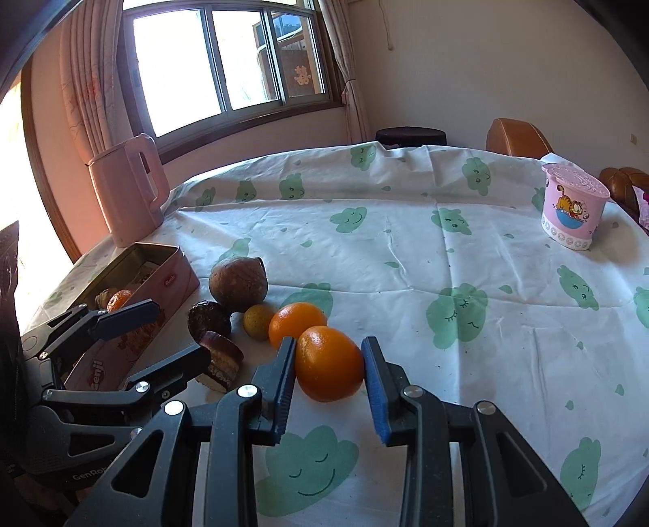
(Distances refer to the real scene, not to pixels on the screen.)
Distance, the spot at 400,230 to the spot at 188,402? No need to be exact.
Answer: Around 26 cm
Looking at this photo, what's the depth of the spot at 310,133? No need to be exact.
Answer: Around 170 cm
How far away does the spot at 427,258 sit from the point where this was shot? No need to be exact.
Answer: Around 22 cm
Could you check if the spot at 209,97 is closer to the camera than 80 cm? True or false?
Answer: False
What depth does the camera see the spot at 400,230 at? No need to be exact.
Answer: Around 26 cm
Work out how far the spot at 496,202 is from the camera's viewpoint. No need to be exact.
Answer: Around 28 cm
